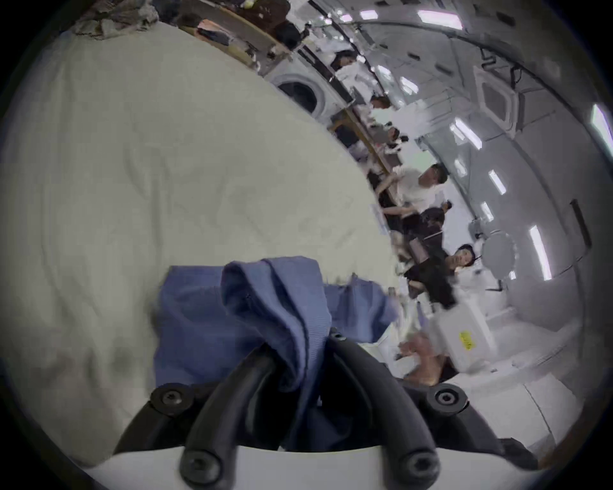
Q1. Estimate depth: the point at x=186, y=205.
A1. around 0.182m

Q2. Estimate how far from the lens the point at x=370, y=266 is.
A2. around 0.578m

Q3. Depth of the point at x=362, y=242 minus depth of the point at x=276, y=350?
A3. around 0.512m

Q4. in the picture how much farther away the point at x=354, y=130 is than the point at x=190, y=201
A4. around 1.105m

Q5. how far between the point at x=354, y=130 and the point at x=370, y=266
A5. around 1.269m

